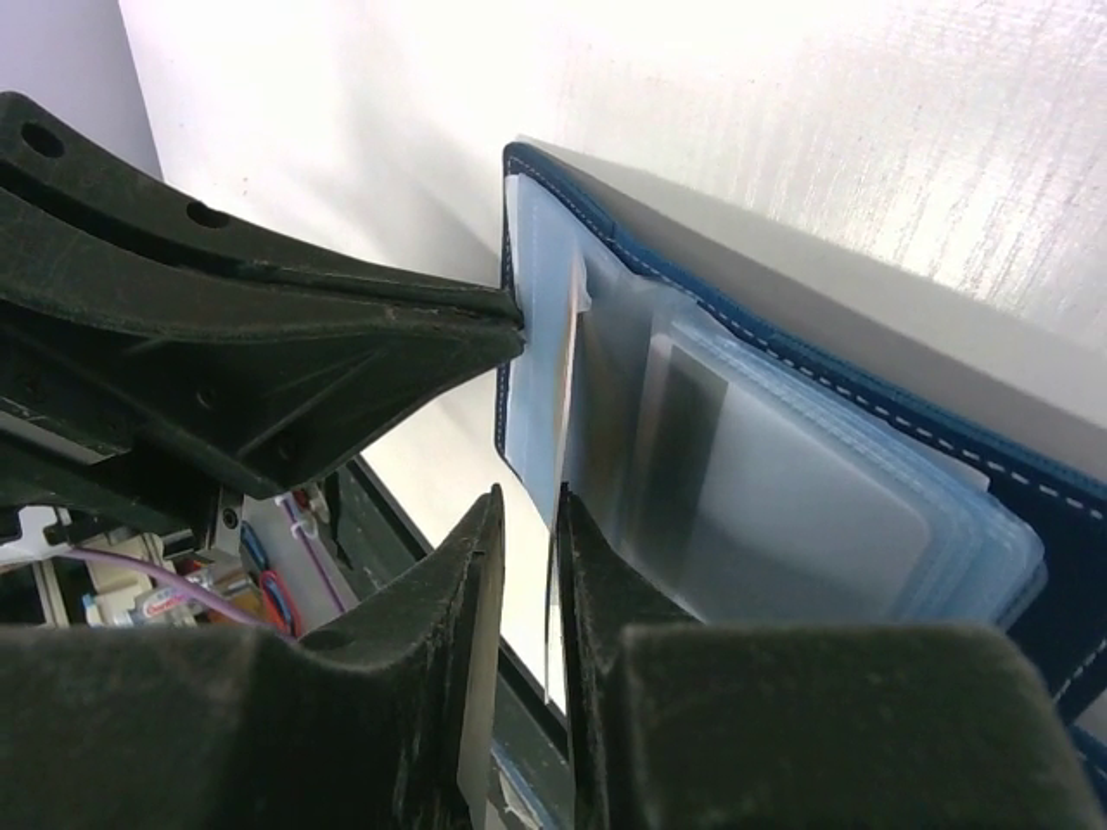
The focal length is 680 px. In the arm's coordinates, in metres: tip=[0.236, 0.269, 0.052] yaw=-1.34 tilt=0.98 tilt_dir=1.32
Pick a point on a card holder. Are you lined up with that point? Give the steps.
Card holder: at (1059, 630)
Spot straight below the gripper: (602, 476)
Offset right in the image ~ 0.089 m
Offset up in the image ~ 0.017 m (measured parallel to the ground, though from here the point appears below the landing spot)
Image right, in the arm's axes = (cos(yaw), sin(yaw)) = (cos(-1.34), sin(-1.34)) = (0.229, -0.973)
Image up, in the arm's axes = (-sin(yaw), cos(yaw)) = (0.973, 0.229)
Move = offset right * image right + offset up * image up = 0.089 * (0.229, -0.973) + 0.017 * (0.973, 0.229) = (0.037, -0.083) m
Goal = tip + move = (0.236, 0.269) + (0.037, -0.083) = (0.273, 0.186) m
Distance to move = sqrt(0.037**2 + (-0.083)**2) = 0.091 m
Lined up (within 0.02 m)? 0.091 >= 0.02, so no
